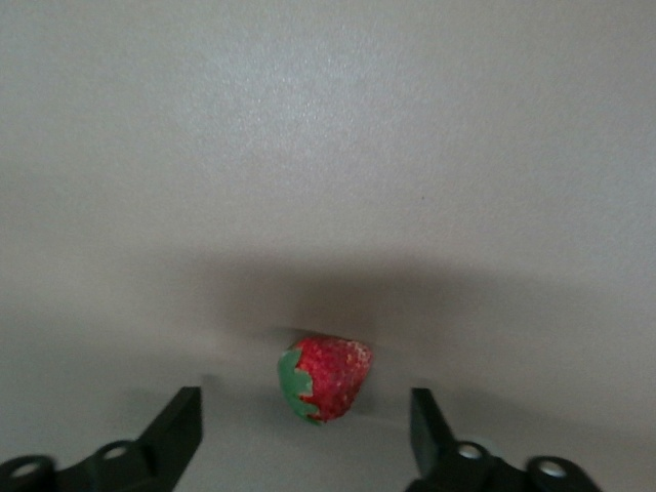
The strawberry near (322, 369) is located 1.4 inches from the end effector's fingertips.
